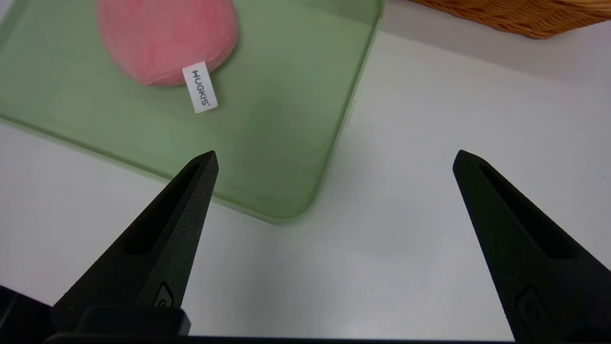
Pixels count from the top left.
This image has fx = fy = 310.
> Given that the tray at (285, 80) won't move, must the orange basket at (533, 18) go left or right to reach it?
left
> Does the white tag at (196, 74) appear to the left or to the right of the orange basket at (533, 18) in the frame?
left
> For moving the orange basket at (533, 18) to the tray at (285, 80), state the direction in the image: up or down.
down
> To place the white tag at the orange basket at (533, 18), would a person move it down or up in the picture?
up
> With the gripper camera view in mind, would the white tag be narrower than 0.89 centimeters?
no
